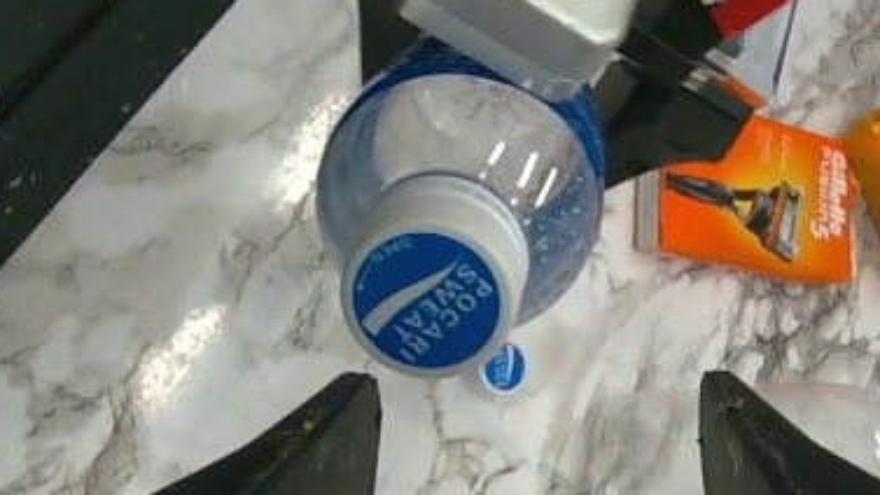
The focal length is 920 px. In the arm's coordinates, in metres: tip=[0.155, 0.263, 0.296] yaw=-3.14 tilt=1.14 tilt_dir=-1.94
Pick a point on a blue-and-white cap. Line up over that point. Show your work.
Blue-and-white cap: at (432, 302)
Where the gripper would land: (127, 404)
Error right in the image ≈ -0.013 m, ignoring height (the point only appears right of the landing spot because of the viewpoint)
Error up in the image ≈ 0.016 m
Image right, in the arm's axes = (cos(yaw), sin(yaw)) = (cos(-3.14), sin(-3.14)) = (-1.000, -0.002)
Image up, in the arm's axes = (-sin(yaw), cos(yaw)) = (0.002, -1.000)
Move = error right × image right + error up × image up = -0.013 × (-1.000, -0.002) + 0.016 × (0.002, -1.000) = (0.013, -0.016) m
Target = tip + move = (0.155, 0.263) + (0.013, -0.016) = (0.168, 0.247) m
Distance to move = √(0.013² + (-0.016)²) = 0.021 m
Lined up before the move (within 0.02 m)? 0.021 ≥ 0.02, so no
